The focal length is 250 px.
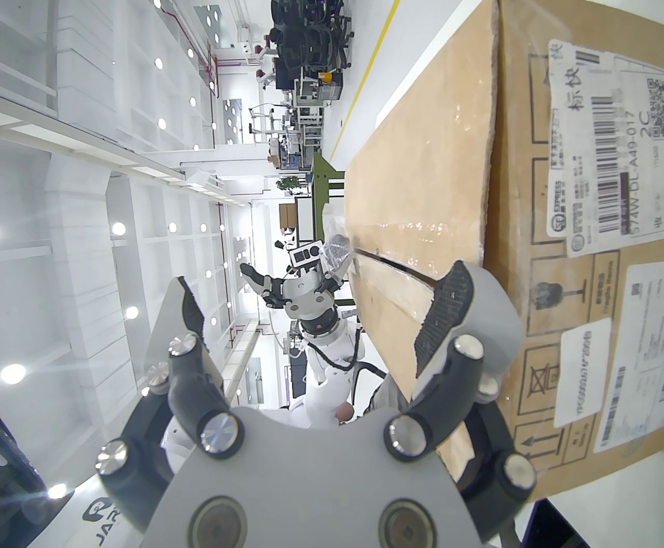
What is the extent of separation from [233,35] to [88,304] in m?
6.617

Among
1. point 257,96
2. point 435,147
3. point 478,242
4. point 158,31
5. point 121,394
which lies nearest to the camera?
point 478,242

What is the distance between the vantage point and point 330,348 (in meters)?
0.404

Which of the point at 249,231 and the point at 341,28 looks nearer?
the point at 341,28

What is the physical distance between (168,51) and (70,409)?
6839mm

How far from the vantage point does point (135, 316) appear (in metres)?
4.453

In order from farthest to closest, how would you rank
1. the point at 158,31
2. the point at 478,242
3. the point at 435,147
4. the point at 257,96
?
1. the point at 257,96
2. the point at 158,31
3. the point at 435,147
4. the point at 478,242

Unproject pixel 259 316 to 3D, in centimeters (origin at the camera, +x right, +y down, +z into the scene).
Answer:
(-170.3, 150.4, 675.8)

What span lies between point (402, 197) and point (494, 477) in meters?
0.140

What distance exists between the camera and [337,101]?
4110 millimetres

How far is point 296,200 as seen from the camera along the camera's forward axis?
6.367ft

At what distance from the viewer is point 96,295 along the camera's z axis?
12.619ft

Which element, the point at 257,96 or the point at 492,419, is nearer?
the point at 492,419

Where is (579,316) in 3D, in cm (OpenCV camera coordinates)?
(10.7, 2.3, 9.2)

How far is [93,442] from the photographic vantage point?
3388mm

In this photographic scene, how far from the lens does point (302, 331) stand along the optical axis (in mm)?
404

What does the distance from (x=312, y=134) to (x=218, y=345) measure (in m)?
5.744

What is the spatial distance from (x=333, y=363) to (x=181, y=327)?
36.4 centimetres

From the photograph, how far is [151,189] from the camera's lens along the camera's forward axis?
4.952m

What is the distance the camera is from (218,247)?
6.936 m

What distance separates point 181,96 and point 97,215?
3344mm

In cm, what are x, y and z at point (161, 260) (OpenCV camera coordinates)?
(-332.1, -1.5, 510.5)

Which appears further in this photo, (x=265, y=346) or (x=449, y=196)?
(x=265, y=346)
